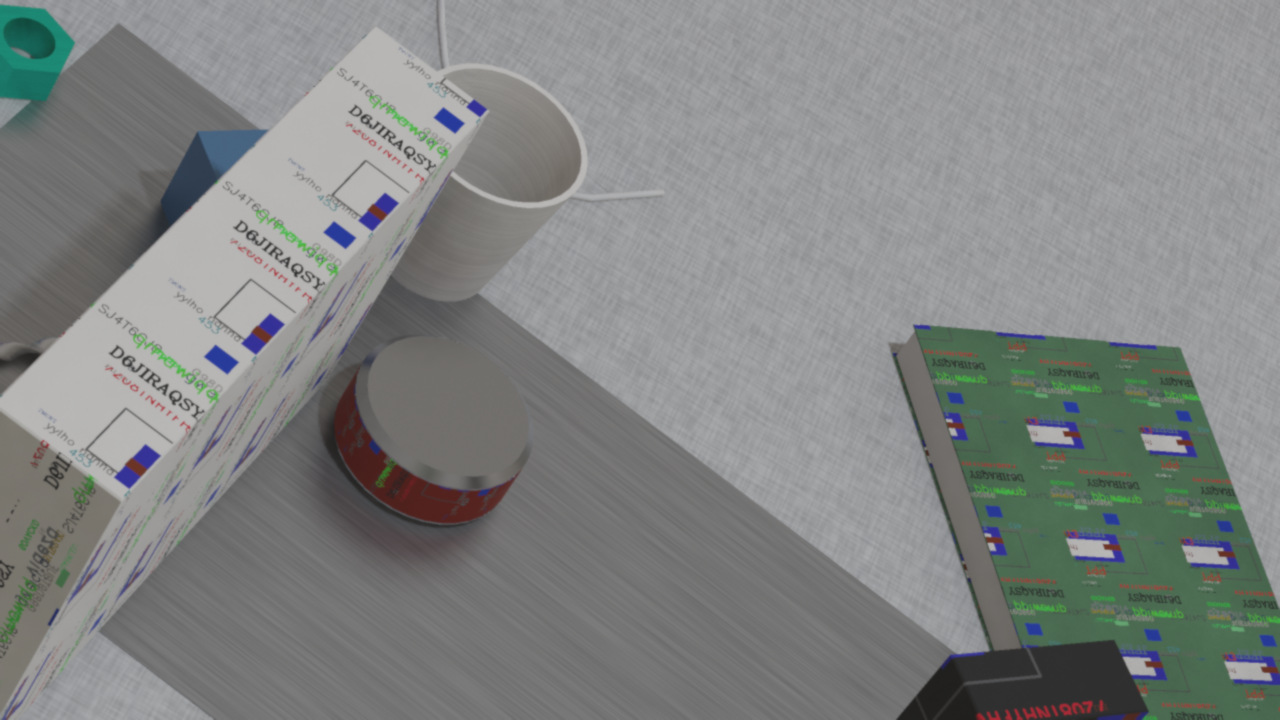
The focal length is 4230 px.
the nut seen at 36,42 camera range:
193 centimetres
estimated depth of pixel 489,196:
188 centimetres
d(the can seen at 433,429, the nut seen at 36,42):
27 centimetres
measured distance pixel 412,295 to the cup seen at 505,180:
7 centimetres
the can seen at 433,429 z-depth:
185 centimetres
the cup seen at 505,180 camera depth:
197 centimetres
depth at pixel 669,53:
213 centimetres
camera-to-pixel 902,52 distance:
221 centimetres
